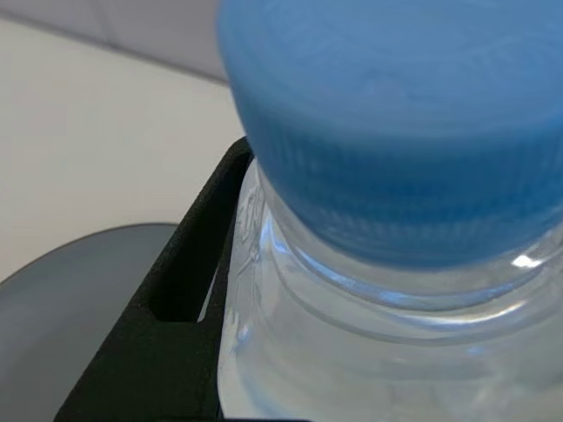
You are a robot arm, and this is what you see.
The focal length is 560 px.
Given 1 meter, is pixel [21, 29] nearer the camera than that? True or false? True.
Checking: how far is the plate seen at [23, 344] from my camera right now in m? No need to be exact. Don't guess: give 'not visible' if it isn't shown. 0.36
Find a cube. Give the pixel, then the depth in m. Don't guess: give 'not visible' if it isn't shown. not visible
